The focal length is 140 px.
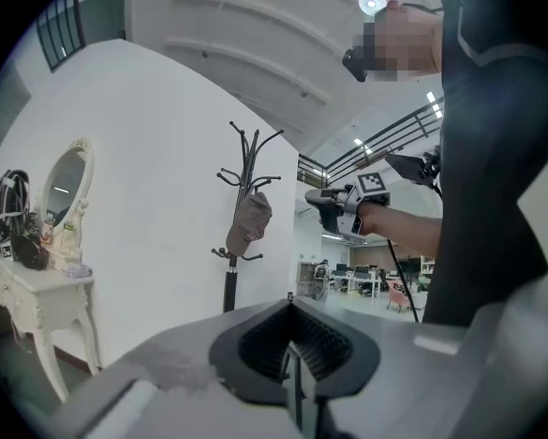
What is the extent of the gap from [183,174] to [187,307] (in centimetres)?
81.9

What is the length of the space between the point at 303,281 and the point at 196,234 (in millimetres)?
3951

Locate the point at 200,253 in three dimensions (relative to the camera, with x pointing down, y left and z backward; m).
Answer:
(0.200, 0.435, -0.776)

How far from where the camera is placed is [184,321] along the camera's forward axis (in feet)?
2.081

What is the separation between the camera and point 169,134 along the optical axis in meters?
0.819

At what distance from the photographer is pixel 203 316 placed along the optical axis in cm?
68.7

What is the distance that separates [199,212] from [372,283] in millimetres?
5943

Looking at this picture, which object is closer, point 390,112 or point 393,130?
point 393,130

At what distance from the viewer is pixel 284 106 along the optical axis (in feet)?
14.690

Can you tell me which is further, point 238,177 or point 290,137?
point 290,137

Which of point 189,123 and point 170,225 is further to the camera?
point 189,123

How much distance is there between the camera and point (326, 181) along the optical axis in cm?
377.8

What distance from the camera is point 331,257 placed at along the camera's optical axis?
597.3cm

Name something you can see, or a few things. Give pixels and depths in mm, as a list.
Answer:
- stand (232, 274): 569 mm

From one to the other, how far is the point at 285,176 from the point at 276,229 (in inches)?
18.19

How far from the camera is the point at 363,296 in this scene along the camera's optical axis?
4.366 m

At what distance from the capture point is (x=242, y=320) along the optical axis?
0.071m

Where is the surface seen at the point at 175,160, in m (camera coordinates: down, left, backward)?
(-0.396, 0.660, -0.812)
